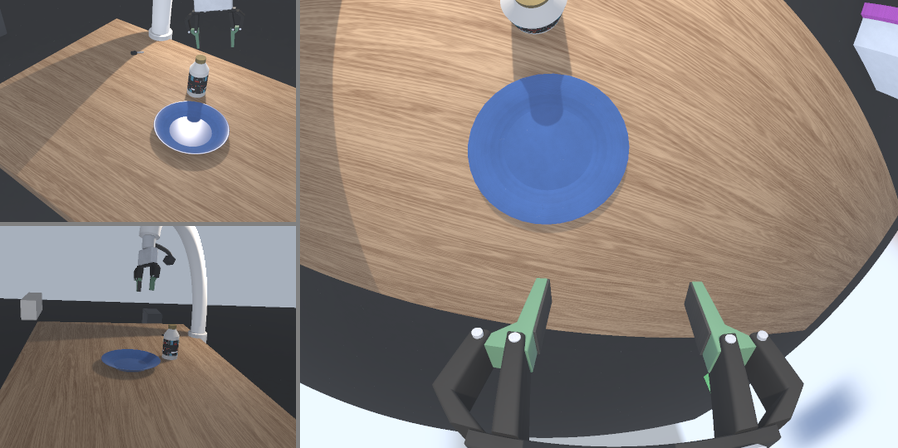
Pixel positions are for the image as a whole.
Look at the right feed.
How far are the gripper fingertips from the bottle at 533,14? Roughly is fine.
213 millimetres
